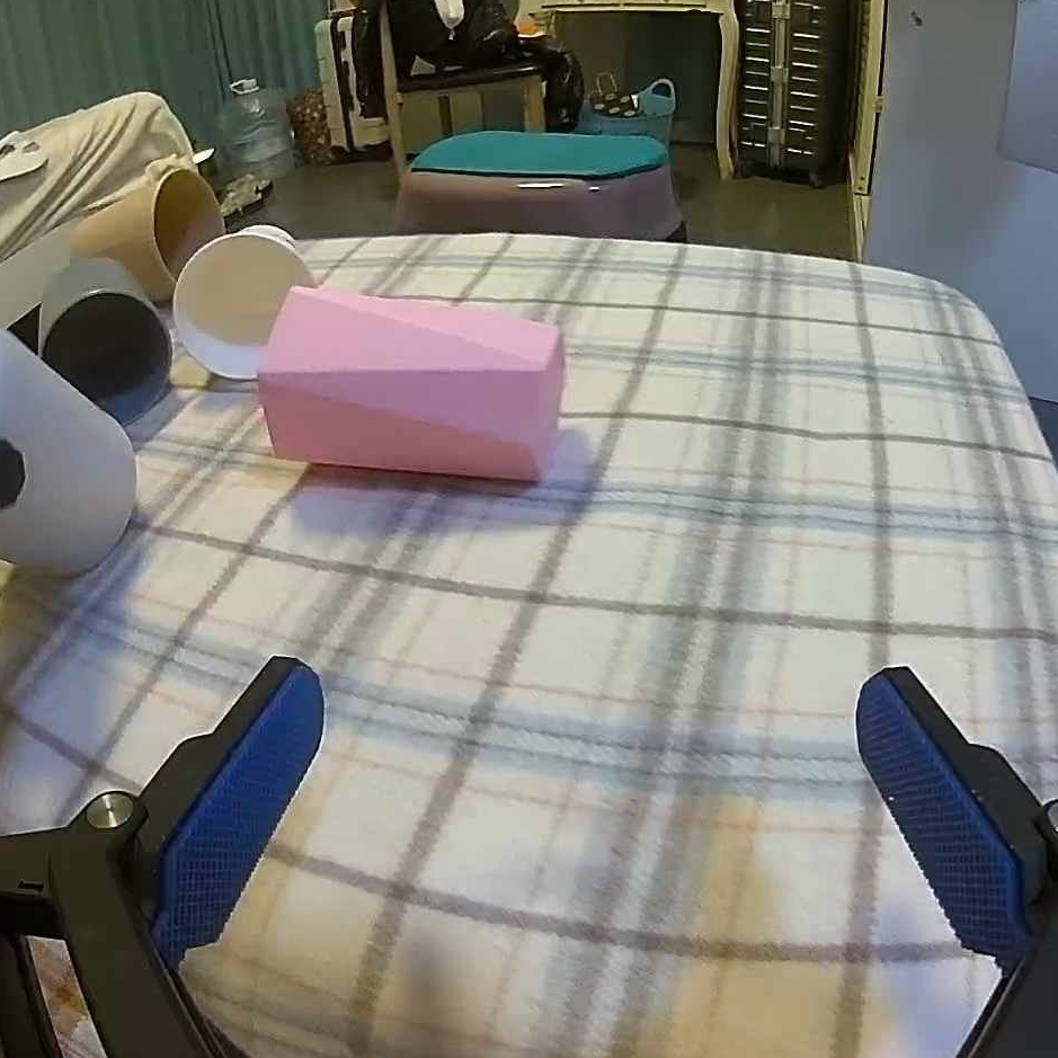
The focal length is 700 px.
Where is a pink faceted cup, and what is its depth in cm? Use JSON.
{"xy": [414, 398], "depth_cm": 21.5}
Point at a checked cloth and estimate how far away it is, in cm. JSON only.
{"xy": [707, 505], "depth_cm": 22.8}
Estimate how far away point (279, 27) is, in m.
2.665
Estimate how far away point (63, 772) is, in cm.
14.9
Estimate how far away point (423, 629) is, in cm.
19.3
